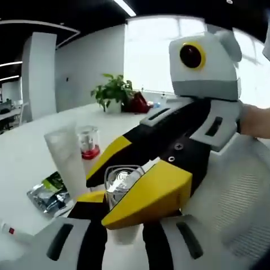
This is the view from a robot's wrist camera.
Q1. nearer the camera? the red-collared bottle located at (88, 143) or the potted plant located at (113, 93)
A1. The closer one is the red-collared bottle.

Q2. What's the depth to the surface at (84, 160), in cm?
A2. Estimated at 18.8 centimeters.

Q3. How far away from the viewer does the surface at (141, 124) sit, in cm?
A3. I'd estimate 10.8 centimeters.

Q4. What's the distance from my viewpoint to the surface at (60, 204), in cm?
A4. The surface at (60, 204) sits about 19.7 centimeters away.

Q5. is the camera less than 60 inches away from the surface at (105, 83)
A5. no

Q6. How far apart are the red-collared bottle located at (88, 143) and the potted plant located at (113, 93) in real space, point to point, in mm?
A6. Looks like 784 millimeters.

